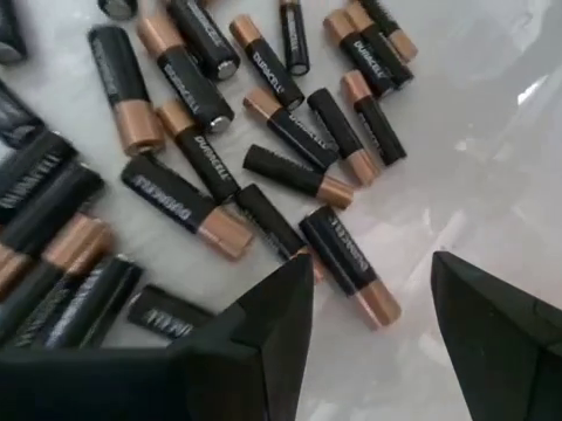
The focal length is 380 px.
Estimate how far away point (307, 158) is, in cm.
15.0
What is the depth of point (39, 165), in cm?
12.0
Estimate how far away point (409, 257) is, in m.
0.15
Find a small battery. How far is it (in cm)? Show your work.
Pixel: (162, 313)
Edge pixels: (160, 335), (178, 297)
Apparent span = sqrt((178 - 160)^2 + (335 - 297)^2) = 42 px
True span ≈ 1.2 cm
Distance from the camera = focal length * true span / apparent span = 380 * 1.2 / 42 = 10.9 cm
